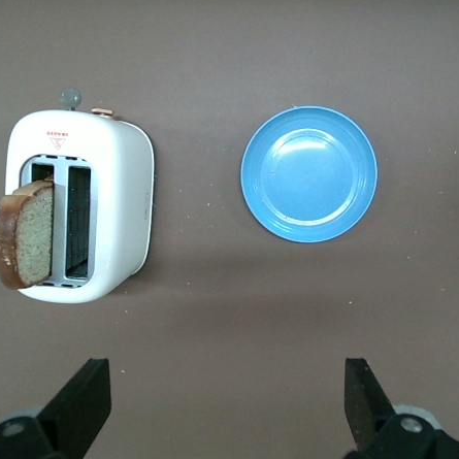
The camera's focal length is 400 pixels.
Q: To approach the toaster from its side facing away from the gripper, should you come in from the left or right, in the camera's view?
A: left
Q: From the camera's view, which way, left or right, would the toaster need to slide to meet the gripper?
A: right
